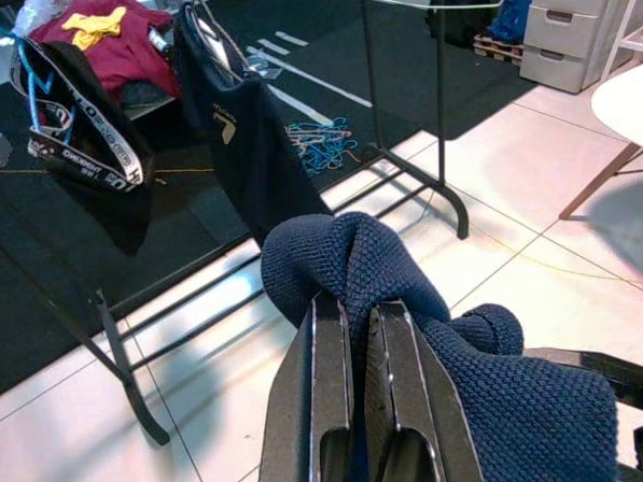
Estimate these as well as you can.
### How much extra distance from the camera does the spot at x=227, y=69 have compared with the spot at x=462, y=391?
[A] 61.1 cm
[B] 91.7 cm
[A] 61.1 cm

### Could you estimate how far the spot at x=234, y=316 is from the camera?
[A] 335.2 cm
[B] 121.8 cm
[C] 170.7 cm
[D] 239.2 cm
[B] 121.8 cm

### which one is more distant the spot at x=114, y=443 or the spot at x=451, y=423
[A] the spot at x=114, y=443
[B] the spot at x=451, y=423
[A] the spot at x=114, y=443

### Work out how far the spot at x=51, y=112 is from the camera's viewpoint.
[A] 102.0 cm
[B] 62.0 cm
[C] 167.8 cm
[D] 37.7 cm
[B] 62.0 cm

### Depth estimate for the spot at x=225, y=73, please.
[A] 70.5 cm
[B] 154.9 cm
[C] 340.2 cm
[A] 70.5 cm

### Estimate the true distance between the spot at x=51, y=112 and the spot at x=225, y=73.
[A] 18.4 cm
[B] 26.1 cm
[B] 26.1 cm

